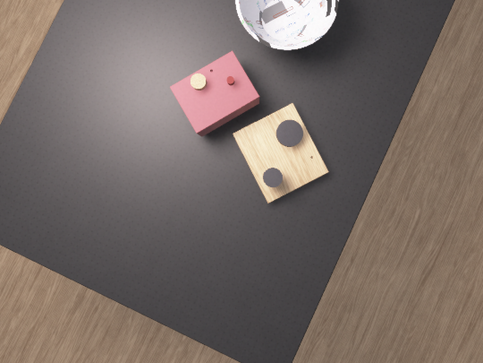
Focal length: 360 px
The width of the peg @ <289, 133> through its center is 40 millimeters.
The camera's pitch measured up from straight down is 3 deg.
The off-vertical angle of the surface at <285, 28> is 90 deg.
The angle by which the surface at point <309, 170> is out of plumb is 90 deg.
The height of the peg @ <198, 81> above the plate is 11 millimeters.
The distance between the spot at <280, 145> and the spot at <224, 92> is 117 millimeters.
